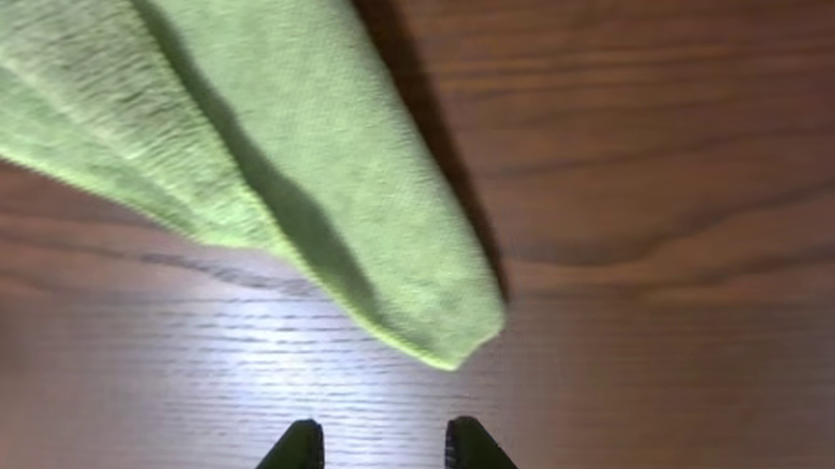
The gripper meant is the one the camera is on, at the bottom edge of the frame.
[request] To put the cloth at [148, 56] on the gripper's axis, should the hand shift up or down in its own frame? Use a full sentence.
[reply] For pointing at the cloth at [148, 56], the required vertical shift in the gripper's frame is up.
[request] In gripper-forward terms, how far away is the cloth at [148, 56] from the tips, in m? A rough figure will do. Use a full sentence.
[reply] Ignoring sideways offset, the cloth at [148, 56] is ahead of the fingertips along the gripper's axis by 0.11 m.
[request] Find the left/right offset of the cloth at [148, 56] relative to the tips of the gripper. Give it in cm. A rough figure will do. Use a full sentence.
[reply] The left/right displacement of the cloth at [148, 56] relative to the tool tip is 7 cm left.
